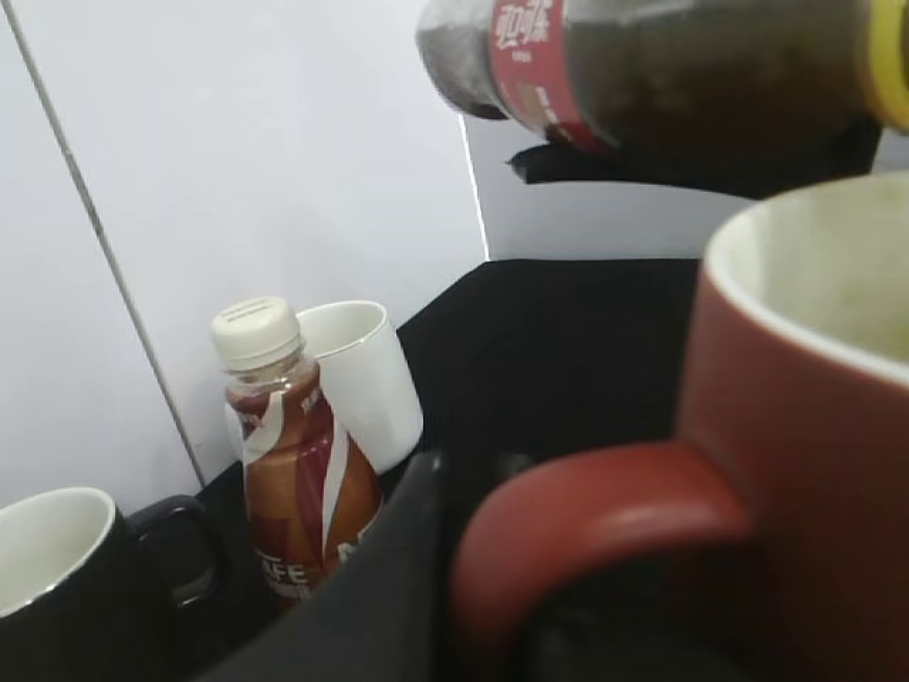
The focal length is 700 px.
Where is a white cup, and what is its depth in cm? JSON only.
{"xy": [362, 375], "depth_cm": 40.0}
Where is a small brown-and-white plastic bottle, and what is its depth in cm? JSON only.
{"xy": [291, 471], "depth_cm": 26.8}
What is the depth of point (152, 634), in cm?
28.8
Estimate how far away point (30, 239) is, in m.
0.357
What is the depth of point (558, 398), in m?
0.452
